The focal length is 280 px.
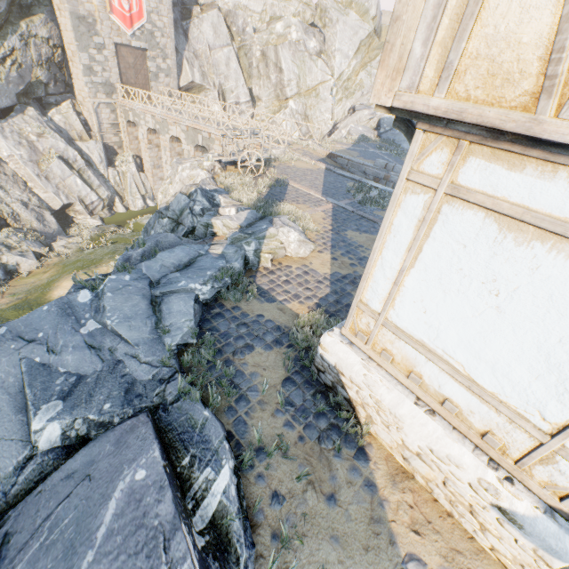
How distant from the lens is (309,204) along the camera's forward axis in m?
11.6

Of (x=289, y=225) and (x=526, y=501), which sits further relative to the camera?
(x=289, y=225)

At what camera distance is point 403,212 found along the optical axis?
3.16 m

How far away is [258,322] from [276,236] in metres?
2.95

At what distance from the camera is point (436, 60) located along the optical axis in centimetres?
236

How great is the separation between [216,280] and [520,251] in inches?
204

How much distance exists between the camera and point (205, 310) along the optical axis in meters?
5.87

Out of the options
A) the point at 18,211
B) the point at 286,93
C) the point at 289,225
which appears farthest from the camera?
the point at 286,93

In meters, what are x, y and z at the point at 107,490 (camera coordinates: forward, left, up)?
(2.43, 1.51, -1.75)

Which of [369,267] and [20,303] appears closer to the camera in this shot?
[369,267]

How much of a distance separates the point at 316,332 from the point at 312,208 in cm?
682

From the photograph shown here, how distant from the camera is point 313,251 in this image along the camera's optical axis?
8477 millimetres

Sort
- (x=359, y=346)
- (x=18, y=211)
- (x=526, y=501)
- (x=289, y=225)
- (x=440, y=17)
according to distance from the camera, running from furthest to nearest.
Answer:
1. (x=18, y=211)
2. (x=289, y=225)
3. (x=359, y=346)
4. (x=526, y=501)
5. (x=440, y=17)

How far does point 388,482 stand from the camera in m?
3.78

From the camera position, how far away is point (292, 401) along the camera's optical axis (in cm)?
452

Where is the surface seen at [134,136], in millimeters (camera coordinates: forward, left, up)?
(27312, 14382, 14211)

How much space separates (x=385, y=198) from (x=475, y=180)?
10867 mm

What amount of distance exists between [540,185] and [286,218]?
24.2 ft

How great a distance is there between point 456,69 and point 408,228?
1409 millimetres

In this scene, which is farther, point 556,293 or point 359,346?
point 359,346

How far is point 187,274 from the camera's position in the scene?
20.4ft

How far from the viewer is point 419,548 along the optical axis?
3268mm

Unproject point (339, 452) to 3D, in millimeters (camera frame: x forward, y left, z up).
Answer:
(3951, -759, -2327)
